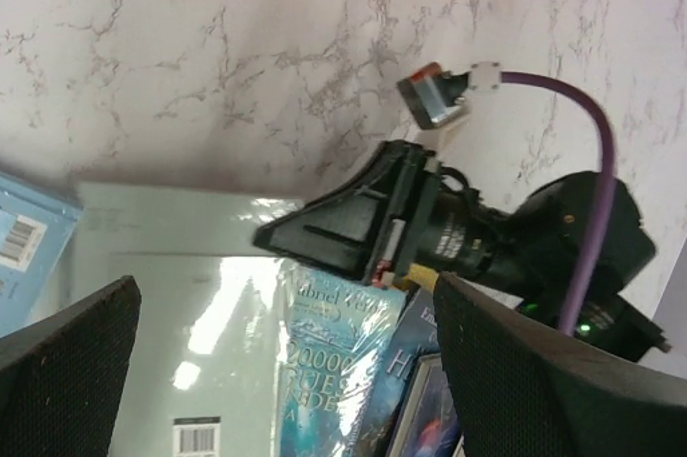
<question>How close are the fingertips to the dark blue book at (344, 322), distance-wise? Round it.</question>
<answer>28 centimeters away.</answer>
